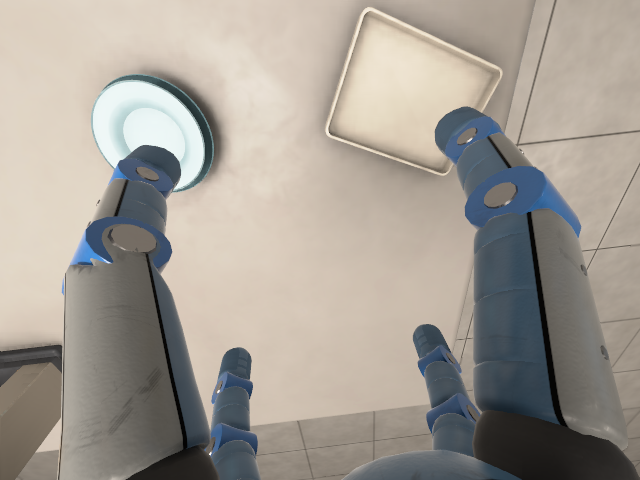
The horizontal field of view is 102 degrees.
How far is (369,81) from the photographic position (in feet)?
0.858

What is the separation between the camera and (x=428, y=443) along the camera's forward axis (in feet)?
7.741

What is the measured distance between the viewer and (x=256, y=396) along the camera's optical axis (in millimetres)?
513

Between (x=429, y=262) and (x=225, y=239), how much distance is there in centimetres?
28.8

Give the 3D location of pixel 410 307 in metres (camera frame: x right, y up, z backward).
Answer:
(0.147, -0.109, -0.422)

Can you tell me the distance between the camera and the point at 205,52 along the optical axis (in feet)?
0.800

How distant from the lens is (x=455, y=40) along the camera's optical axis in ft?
0.827

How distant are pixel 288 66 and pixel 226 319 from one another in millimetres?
352

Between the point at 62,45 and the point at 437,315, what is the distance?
56.1cm

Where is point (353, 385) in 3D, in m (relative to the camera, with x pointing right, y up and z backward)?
(0.066, -0.288, -0.516)

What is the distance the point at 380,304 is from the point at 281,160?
266mm

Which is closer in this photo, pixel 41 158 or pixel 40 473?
pixel 41 158

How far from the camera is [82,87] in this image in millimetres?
251

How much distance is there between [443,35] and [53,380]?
2.212 feet

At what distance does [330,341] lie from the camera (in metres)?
0.449

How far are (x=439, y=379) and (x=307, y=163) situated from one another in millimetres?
244

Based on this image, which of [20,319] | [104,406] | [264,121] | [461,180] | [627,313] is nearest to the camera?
[104,406]

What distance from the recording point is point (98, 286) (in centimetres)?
5.0

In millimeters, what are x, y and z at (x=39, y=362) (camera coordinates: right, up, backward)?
(-423, -185, -393)

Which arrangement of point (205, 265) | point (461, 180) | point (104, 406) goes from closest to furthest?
1. point (104, 406)
2. point (461, 180)
3. point (205, 265)

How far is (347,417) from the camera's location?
80.91 inches

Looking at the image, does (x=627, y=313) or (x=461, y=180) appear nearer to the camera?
(x=461, y=180)

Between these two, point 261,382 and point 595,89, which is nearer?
point 261,382
